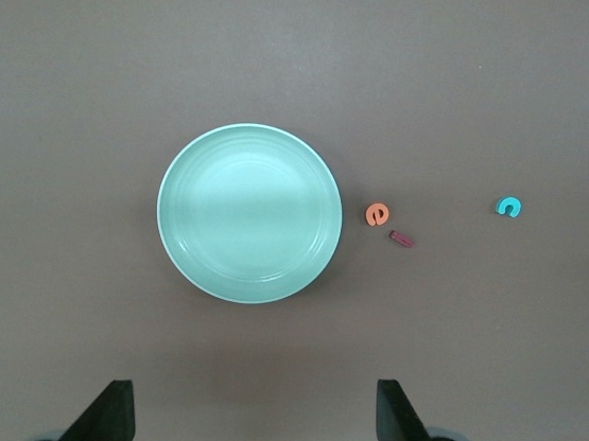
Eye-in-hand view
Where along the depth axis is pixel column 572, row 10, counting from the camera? 0.424 metres
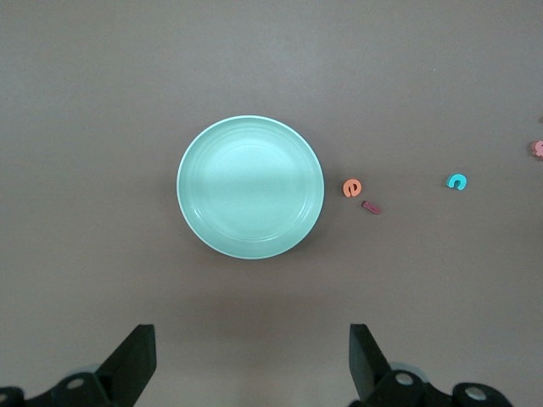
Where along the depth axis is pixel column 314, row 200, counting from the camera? 0.452 metres
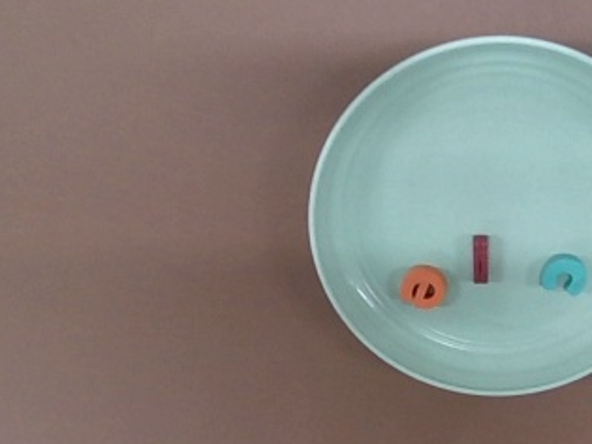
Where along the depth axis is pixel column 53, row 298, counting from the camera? 0.479 metres
